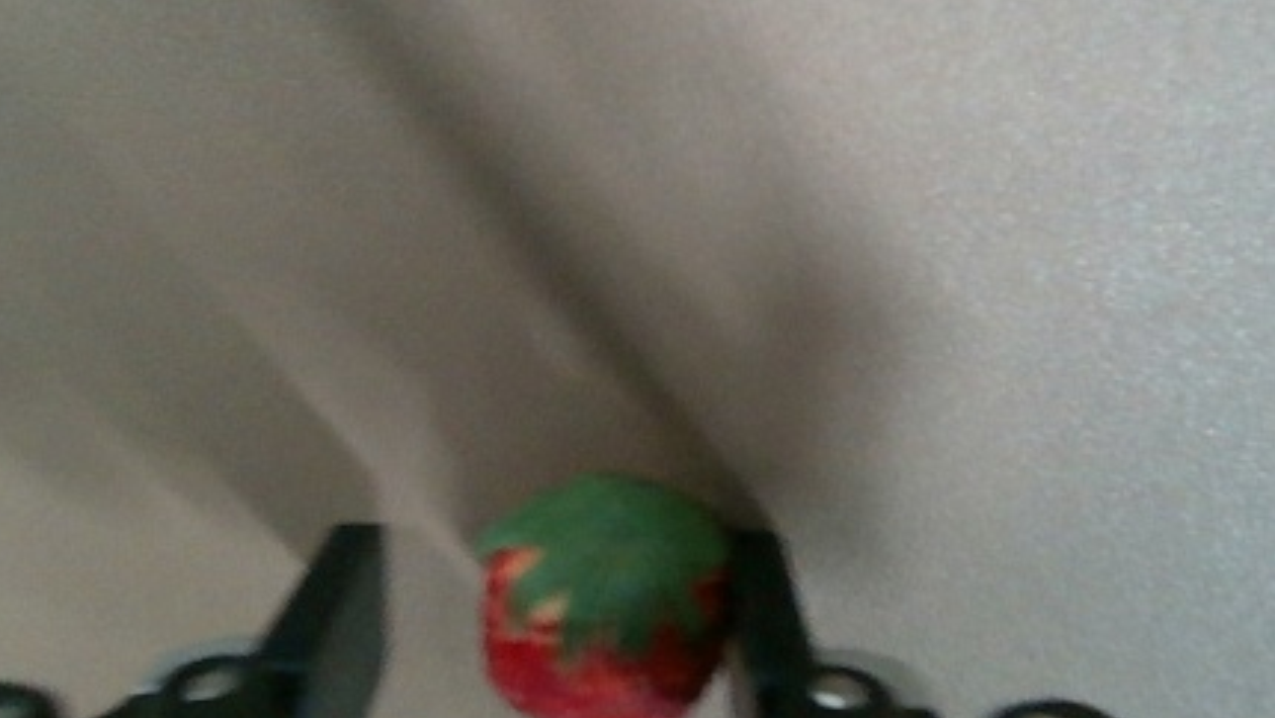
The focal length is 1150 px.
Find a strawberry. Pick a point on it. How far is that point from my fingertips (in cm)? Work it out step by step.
Where the fingertips would meet: at (554, 634), depth ≈ 16.4 cm
Strawberry: at (606, 574), depth ≈ 13.4 cm
Ahead = object depth - fingertip depth = 13.4 - 16.4 = -3.0 cm
Right of the fingertips ≈ 0.8 cm
Down from the fingertips ≈ -1.8 cm
Straight-line distance = sqrt(ahead^2 + right^2 + down^2) = sqrt((-3.0)^2 + 0.8^2 + (-1.8)^2) = 3.6 cm
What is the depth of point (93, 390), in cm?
15.7
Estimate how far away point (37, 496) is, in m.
0.163
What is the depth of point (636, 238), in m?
0.142
